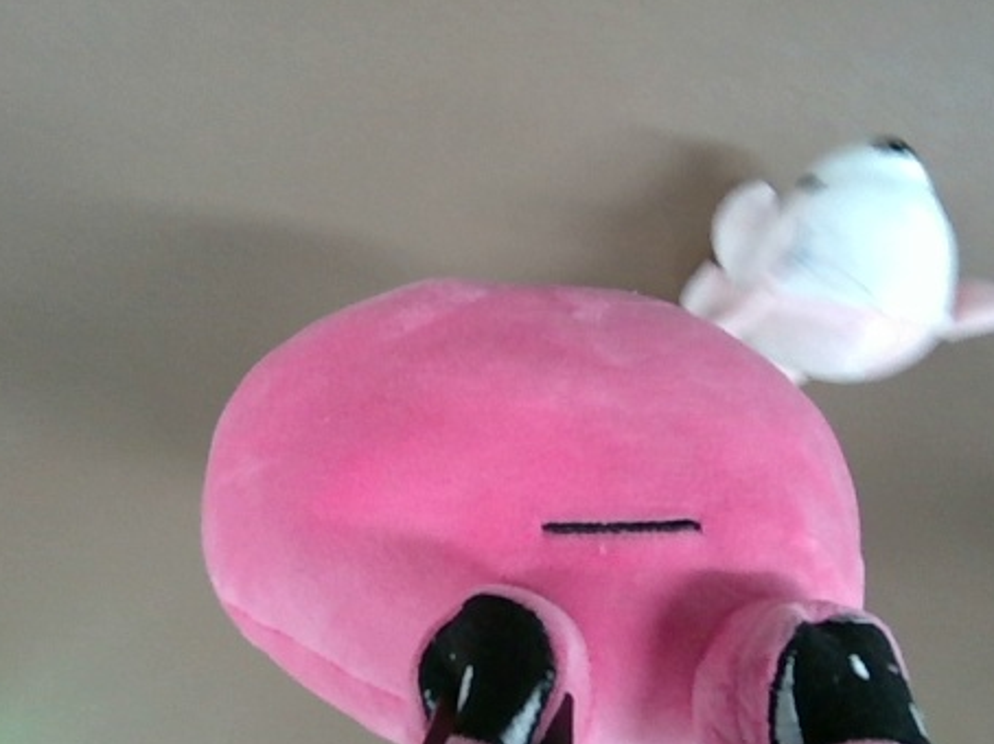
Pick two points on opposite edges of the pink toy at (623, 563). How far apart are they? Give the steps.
Real size: about 15.3 cm
Endpoints: (208, 477), (871, 615)
Size in the image = sqrt((871 - 208)^2 + (615 - 477)^2) = 677 px
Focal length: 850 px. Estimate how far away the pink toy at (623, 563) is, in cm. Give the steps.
Distance from the camera = focal length * real size / size in the image = 850 * 15.3 / 677 = 19.2 cm
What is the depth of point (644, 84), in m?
0.484
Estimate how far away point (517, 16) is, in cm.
46.2
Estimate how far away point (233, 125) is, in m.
0.468
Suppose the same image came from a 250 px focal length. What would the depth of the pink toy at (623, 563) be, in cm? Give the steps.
Distance from the camera = focal length * real size / size in the image = 250 * 15.3 / 677 = 5.6 cm
